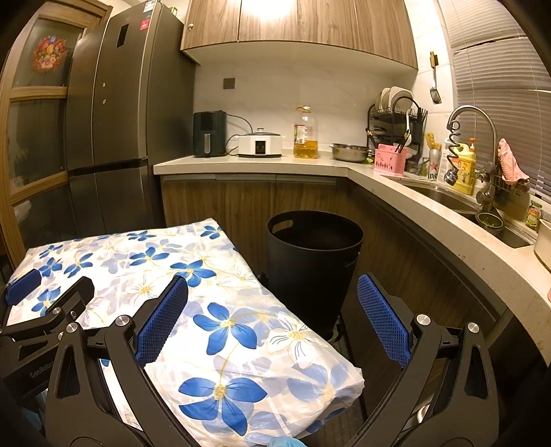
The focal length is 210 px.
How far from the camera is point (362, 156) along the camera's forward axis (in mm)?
1210

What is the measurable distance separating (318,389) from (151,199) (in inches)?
41.84

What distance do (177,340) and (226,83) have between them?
1561mm

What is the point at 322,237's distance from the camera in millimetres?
575

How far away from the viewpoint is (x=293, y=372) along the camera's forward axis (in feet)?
0.705

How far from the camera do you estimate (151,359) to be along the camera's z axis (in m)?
0.063

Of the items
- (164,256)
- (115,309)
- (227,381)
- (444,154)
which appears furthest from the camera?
(444,154)

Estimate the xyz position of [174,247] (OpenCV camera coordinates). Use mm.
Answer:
(-255, 76, 502)

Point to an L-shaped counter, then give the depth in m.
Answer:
(430, 206), 0.371 m

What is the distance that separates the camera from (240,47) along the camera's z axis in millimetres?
948

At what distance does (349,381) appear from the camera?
7.74 inches

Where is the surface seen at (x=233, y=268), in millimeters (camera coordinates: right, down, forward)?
(-85, 109, 443)

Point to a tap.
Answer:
(494, 137)

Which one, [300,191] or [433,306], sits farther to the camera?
[300,191]

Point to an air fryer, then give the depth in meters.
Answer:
(209, 134), 1.161 meters

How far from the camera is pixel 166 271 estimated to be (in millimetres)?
385

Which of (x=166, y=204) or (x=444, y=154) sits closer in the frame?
(x=444, y=154)

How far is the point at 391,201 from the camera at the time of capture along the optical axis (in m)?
0.520

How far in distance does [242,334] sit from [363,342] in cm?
63.3

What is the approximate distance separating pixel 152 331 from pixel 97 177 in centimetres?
121.5
